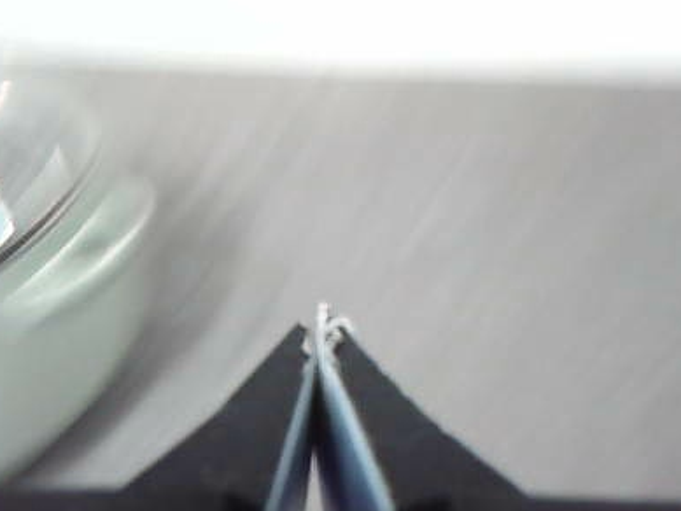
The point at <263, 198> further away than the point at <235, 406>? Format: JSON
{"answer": true}
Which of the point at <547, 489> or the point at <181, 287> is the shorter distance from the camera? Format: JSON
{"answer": "point at <547, 489>"}
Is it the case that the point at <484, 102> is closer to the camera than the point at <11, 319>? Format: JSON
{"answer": false}
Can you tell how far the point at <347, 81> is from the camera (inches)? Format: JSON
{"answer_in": 29.9}
